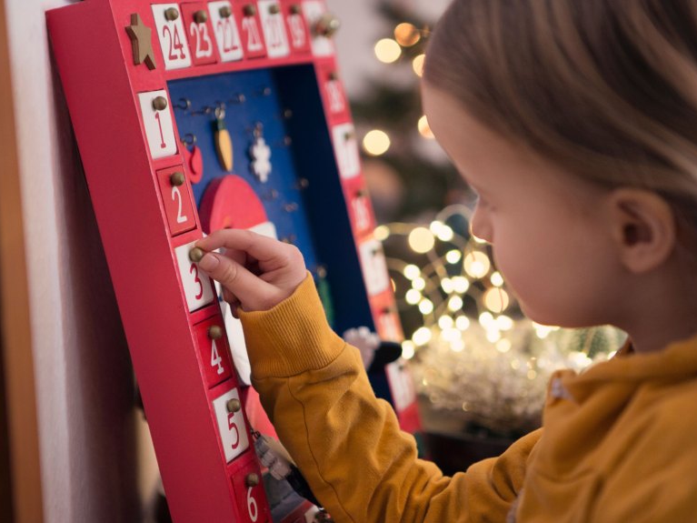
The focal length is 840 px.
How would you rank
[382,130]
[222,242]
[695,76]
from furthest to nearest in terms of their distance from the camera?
1. [382,130]
2. [222,242]
3. [695,76]

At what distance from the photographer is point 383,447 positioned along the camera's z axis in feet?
2.59

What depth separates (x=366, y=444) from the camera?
77 centimetres

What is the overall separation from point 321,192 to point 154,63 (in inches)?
16.6

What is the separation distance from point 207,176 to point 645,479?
50 centimetres

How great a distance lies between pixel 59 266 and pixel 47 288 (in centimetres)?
3

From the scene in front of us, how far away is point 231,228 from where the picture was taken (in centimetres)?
76

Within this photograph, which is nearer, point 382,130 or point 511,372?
point 511,372

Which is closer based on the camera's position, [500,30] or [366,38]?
[500,30]

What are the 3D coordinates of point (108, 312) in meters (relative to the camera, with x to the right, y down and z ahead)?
(-0.23, 0.05, 0.81)

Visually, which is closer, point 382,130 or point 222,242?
point 222,242

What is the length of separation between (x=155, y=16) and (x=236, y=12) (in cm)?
18

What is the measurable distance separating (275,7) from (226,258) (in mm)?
399

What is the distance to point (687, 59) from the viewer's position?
529 mm

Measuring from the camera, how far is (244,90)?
0.96m

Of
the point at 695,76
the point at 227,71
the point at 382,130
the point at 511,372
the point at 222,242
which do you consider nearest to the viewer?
the point at 695,76

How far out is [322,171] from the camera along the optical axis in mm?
1085

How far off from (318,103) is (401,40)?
2.15 ft

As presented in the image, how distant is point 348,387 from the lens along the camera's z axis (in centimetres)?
77

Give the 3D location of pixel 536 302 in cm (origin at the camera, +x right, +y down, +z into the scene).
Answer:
(14, 3, 62)

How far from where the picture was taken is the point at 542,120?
56cm

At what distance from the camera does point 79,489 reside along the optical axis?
75cm

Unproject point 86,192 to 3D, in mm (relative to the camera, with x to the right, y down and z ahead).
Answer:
(-234, -62, 755)
